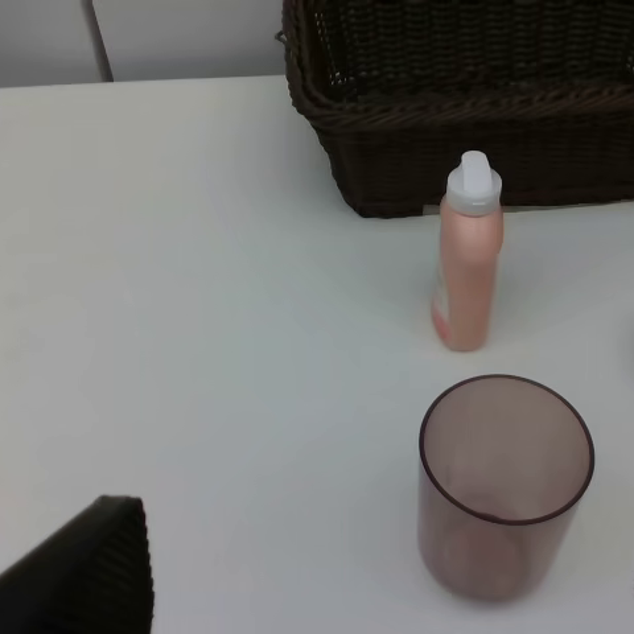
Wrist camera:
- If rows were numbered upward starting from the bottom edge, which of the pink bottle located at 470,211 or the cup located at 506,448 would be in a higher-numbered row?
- the pink bottle
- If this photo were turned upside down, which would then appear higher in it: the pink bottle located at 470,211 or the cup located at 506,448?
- the cup
